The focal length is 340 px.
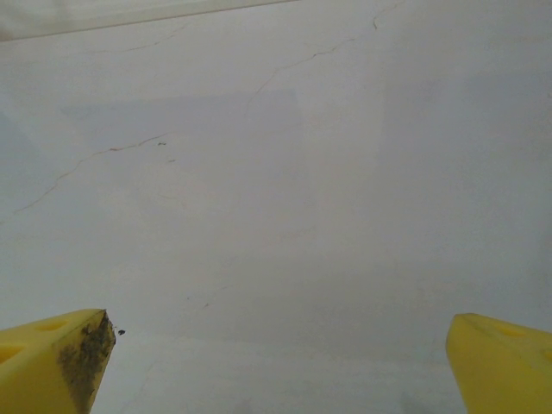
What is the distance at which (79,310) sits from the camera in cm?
18.6

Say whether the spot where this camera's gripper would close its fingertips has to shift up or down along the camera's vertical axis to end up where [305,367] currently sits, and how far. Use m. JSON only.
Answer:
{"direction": "down", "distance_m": 0.037}

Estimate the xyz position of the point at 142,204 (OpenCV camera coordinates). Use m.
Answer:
(-0.088, -0.001, 0.227)

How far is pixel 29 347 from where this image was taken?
7.0 centimetres

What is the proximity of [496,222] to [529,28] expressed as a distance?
20.0 cm

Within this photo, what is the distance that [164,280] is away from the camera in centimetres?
18.8

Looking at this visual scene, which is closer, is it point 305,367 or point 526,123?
point 305,367

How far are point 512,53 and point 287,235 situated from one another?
22.7cm

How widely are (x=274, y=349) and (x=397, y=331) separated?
0.183ft

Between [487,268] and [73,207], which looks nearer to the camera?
[487,268]

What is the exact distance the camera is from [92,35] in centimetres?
42.3

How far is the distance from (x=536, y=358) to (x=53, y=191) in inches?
11.36

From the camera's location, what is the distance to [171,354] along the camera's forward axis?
0.162 meters

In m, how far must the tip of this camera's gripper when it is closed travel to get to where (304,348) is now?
0.068

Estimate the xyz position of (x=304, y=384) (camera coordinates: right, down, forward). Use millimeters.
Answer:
(13, 76, 144)

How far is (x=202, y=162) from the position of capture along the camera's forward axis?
0.242 m

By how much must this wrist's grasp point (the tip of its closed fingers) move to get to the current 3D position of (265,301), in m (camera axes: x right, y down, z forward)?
(-0.006, 0.014, 0.076)

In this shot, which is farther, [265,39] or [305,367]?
[265,39]

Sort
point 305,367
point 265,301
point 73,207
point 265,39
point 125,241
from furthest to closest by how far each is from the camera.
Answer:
point 265,39, point 73,207, point 125,241, point 265,301, point 305,367

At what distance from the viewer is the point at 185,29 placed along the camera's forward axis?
382 millimetres

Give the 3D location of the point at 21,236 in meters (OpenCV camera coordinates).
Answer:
(-0.172, 0.020, 0.229)

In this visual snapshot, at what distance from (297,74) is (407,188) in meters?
0.148

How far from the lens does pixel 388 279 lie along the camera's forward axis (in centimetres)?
16.6

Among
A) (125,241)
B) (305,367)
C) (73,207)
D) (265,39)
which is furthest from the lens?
(265,39)

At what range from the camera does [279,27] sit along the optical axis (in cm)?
34.4

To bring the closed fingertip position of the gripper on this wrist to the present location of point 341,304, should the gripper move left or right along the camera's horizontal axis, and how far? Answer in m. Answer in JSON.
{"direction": "right", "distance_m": 0.031}

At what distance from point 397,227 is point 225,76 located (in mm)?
211
